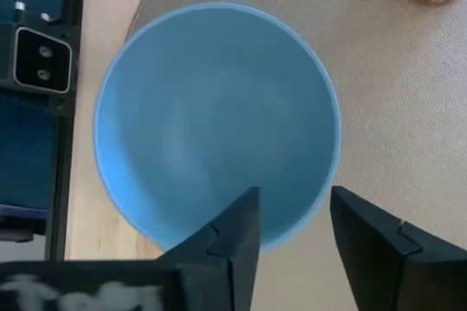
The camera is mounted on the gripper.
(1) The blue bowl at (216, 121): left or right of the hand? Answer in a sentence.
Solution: In the photo, the blue bowl is found to the left of the gripper.
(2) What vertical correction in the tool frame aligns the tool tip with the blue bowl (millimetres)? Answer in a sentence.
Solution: The vertical component of the blue bowl's offset from the gripper axis, in the wrist image, is 5 mm up.
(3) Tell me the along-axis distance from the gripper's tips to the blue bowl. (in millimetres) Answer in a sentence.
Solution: Along the tool axis, the blue bowl sits beyond the tool tip by 109 mm.
